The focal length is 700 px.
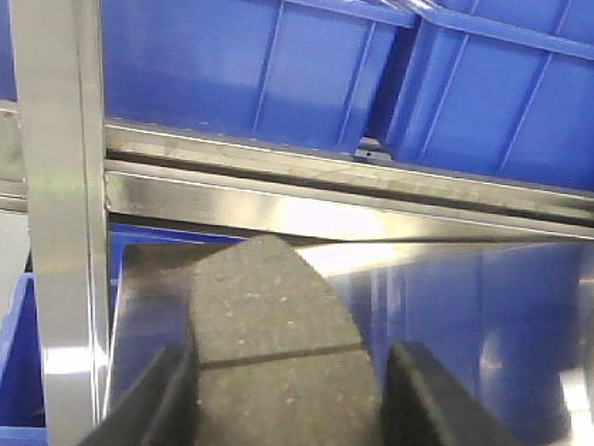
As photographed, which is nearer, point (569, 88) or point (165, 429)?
point (165, 429)

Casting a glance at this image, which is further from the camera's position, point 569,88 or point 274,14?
point 569,88

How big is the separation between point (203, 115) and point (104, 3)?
5.83 inches

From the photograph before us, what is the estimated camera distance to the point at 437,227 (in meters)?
0.704

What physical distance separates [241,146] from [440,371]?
0.574m

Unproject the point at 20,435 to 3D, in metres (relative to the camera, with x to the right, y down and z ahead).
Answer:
(-0.320, 0.246, 0.814)

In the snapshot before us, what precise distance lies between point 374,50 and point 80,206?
0.348 m

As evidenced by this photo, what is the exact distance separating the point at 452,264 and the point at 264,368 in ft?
1.878

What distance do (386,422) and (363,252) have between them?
1.841 feet

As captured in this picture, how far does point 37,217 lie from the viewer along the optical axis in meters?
0.598

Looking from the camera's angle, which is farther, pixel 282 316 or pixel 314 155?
pixel 314 155

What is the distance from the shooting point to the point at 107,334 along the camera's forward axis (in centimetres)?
66.7

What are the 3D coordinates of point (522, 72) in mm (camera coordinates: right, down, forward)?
(238, -159, 741)

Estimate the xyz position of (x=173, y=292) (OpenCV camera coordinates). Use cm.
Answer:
(-10.1, 5.7, 57.2)

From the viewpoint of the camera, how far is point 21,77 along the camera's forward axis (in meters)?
0.546

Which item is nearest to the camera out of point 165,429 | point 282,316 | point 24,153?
point 165,429

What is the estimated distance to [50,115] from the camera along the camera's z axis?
0.565m

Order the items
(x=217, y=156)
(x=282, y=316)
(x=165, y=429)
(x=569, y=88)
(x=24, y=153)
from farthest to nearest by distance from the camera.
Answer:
(x=569, y=88) > (x=217, y=156) > (x=24, y=153) > (x=282, y=316) > (x=165, y=429)

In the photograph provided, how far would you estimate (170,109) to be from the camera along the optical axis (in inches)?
28.79

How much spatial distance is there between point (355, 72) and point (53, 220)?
349mm

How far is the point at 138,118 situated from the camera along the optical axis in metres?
0.731

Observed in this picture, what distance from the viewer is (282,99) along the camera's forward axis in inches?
29.53

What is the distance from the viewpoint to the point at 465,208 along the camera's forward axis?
75.7 cm
